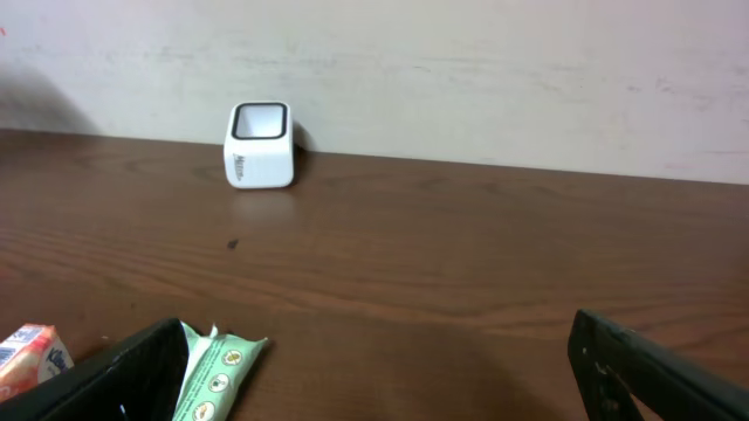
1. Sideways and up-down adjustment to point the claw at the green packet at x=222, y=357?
Left by 9.9 cm / down by 12.2 cm.
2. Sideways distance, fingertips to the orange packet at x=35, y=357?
Left by 20.1 cm.
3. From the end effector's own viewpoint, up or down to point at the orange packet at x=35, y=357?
Down.
